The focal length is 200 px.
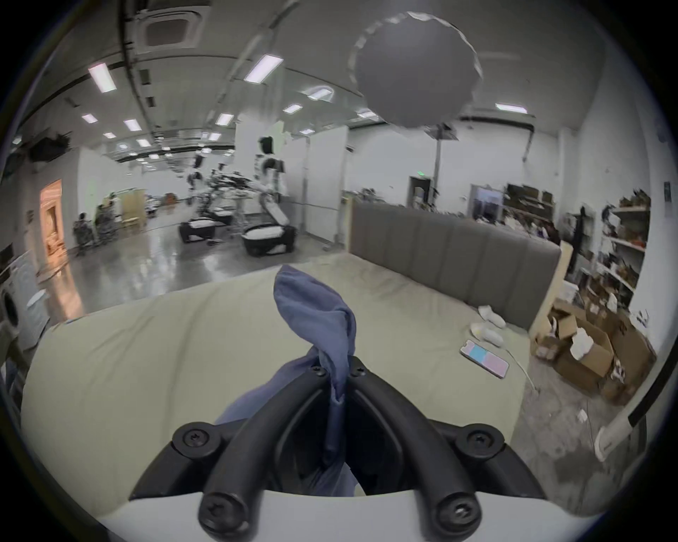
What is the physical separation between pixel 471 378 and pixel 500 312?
408 mm

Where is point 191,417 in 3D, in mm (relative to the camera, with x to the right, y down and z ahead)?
(-307, 304, 266)

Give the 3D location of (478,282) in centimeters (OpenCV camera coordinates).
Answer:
(58.7, 4.6, 71.5)

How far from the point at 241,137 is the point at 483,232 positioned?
6442mm

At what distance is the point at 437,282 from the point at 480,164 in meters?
7.05

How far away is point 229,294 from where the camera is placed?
74.9cm

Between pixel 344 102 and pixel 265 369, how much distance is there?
9.89 meters

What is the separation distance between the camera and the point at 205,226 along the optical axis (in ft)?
9.93

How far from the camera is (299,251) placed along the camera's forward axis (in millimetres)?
2819

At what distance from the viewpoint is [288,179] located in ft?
12.11

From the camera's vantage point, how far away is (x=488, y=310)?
2.172 ft

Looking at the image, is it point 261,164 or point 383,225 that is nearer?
point 383,225

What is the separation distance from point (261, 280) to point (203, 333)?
16.07 inches

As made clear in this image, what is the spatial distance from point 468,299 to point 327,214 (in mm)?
2590

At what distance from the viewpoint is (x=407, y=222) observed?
3.066 ft

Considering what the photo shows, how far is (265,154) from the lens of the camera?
217.8 cm

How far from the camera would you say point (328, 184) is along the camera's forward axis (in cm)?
284.4

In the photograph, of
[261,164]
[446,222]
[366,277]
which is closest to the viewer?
[446,222]

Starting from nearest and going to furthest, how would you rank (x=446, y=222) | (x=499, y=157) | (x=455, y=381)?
(x=455, y=381)
(x=446, y=222)
(x=499, y=157)

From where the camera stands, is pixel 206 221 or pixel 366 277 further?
pixel 206 221

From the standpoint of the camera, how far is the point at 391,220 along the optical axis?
1007mm

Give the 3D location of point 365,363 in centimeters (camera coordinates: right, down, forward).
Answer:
(6.7, 23.9, 48.3)
